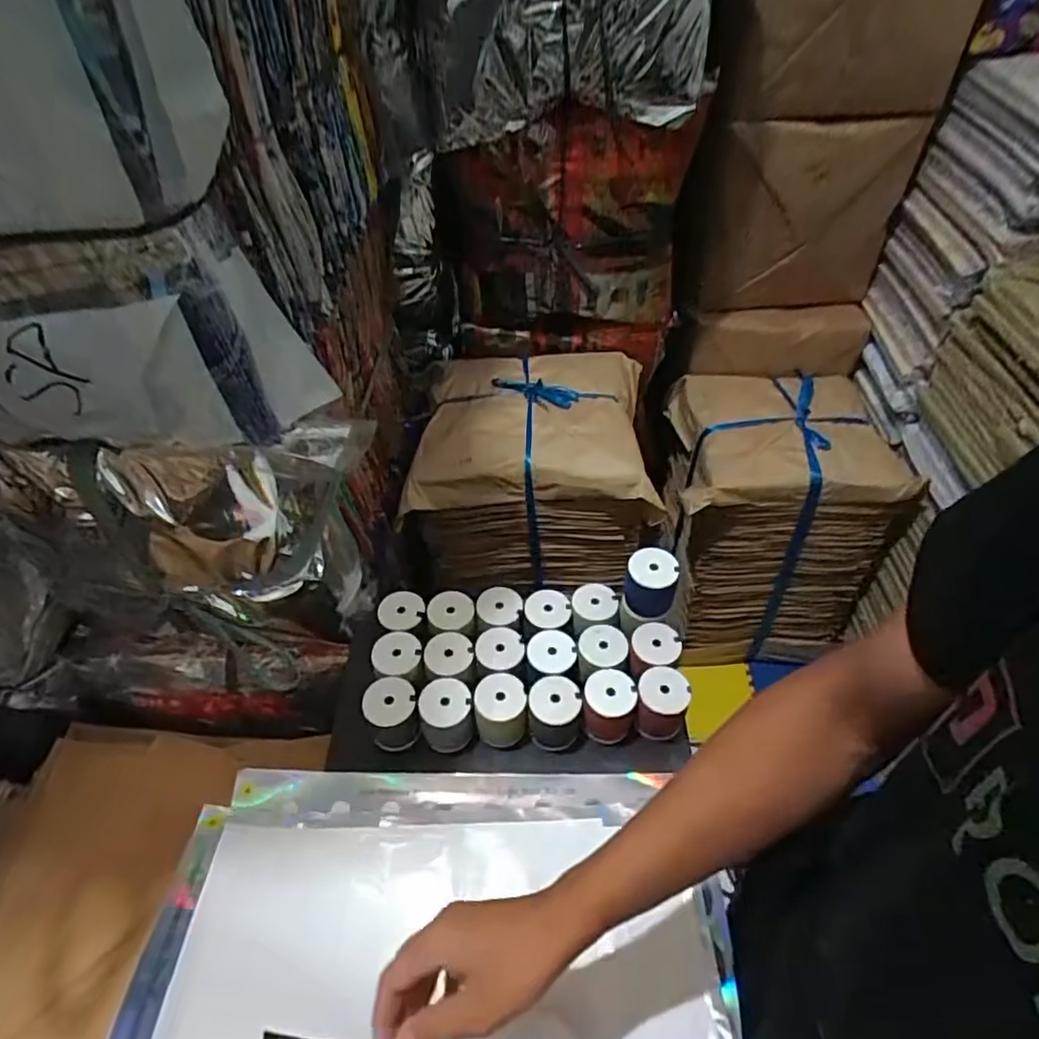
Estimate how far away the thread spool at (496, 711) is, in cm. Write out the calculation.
Edges: (501, 672), (501, 749)
Real size ≈ 8.4 cm
Size in pixels = 749 - 672 = 77 px
Focal length ≈ 620 px
Depth = focal length · real size / size in pixels = 620 · 8.4 / 77 = 67.6 cm
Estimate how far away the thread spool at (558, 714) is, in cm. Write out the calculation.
Edges: (554, 675), (554, 752)
Real size ≈ 8.3 cm
Size in pixels = 752 - 675 = 77 px
Depth = focal length · real size / size in pixels = 620 · 8.3 / 77 = 66.8 cm
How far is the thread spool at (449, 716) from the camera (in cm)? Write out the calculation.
Edges: (445, 678), (445, 754)
Real size ≈ 8.3 cm
Size in pixels = 754 - 678 = 76 px
Depth = focal length · real size / size in pixels = 620 · 8.3 / 76 = 67.7 cm
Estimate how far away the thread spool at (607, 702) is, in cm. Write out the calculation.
Edges: (610, 669), (610, 745)
Real size ≈ 8.4 cm
Size in pixels = 745 - 669 = 76 px
Depth = focal length · real size / size in pixels = 620 · 8.4 / 76 = 68.5 cm
